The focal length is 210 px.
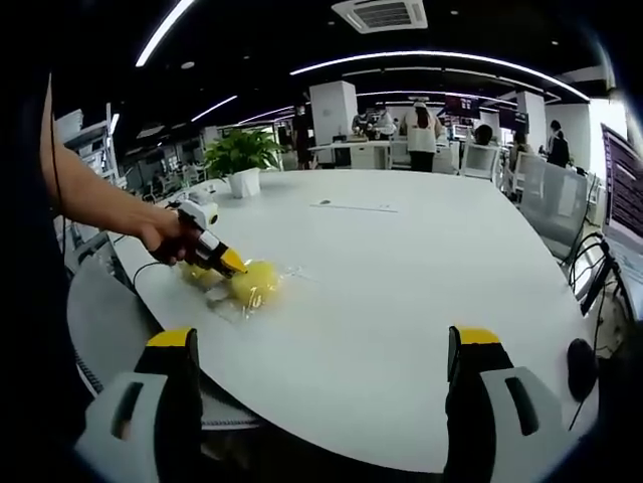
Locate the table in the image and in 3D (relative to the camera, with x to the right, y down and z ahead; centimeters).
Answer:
(422, 272), at (17.6, 6.0, 34.4)

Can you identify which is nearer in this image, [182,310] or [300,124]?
[182,310]

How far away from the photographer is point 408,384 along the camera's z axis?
0.173m

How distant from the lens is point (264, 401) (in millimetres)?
171

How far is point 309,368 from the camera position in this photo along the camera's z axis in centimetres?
21.2

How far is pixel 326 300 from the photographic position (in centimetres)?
31.6

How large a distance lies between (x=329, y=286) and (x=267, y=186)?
91.1 cm

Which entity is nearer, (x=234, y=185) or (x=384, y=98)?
(x=234, y=185)

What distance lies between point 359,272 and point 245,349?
0.753ft

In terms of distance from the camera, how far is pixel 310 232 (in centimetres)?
53.8

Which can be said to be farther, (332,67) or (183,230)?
(332,67)

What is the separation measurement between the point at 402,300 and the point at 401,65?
17.960 ft

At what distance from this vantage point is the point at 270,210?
73.4cm

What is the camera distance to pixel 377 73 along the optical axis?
416.0cm

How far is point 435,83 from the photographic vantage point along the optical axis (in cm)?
408.7

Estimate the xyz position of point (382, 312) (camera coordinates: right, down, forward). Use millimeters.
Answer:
(83, 104, 279)

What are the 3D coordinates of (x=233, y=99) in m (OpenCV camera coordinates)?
(-2.355, -3.649, 4.315)

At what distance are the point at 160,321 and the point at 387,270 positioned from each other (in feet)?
1.408

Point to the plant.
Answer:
[241,153]
